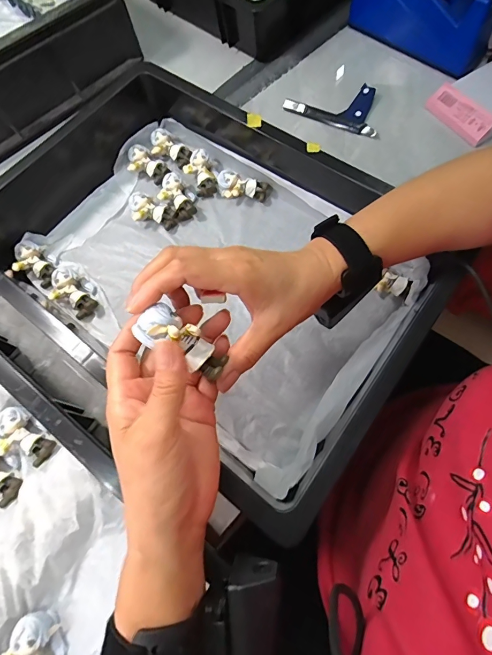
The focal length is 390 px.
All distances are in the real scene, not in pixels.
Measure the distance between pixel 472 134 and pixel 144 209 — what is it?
1.328 feet

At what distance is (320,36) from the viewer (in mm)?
543

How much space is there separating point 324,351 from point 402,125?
1.050ft

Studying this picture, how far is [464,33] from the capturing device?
0.414 metres

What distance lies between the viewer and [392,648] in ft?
0.794

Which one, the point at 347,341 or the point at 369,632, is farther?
the point at 347,341

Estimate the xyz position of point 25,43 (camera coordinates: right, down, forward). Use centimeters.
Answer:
(-26.2, -34.1, 44.2)

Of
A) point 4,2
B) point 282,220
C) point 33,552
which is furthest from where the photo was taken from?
point 4,2

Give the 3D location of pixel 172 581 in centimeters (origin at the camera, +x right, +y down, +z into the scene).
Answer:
(-3.8, 13.3, 22.1)

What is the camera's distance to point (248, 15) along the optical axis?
47.9 centimetres

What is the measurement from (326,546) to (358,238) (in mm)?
323

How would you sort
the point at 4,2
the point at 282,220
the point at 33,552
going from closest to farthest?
the point at 33,552 < the point at 282,220 < the point at 4,2

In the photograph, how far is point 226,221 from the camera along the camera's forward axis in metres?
0.466

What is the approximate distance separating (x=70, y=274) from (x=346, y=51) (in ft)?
1.566

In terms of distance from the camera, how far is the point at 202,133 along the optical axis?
1.543 ft

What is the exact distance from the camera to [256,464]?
14.37 inches

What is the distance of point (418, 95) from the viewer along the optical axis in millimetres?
474

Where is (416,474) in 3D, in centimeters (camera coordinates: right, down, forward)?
(13.4, 11.3, 30.7)

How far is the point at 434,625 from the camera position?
215mm

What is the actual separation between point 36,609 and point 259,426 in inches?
9.28

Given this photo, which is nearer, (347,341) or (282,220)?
(347,341)

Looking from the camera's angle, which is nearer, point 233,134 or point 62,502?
point 62,502
